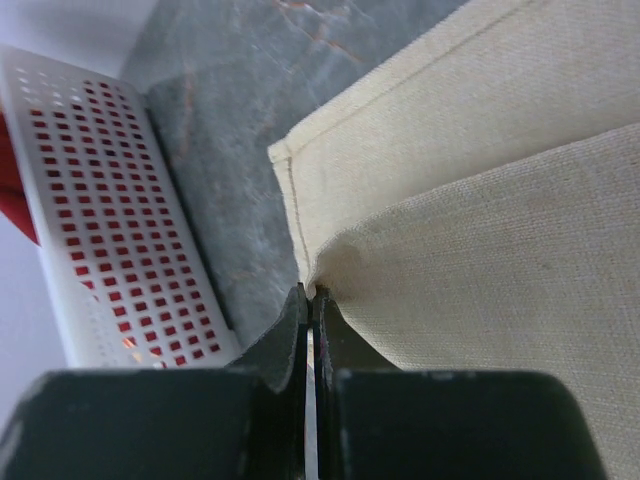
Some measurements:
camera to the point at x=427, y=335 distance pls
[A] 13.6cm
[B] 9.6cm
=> [A] 13.6cm
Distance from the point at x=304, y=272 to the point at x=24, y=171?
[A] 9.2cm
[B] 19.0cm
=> [B] 19.0cm
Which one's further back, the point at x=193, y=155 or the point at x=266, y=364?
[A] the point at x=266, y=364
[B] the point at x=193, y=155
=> [B] the point at x=193, y=155
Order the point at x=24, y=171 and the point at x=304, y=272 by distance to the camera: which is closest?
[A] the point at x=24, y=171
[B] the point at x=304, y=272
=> [B] the point at x=304, y=272
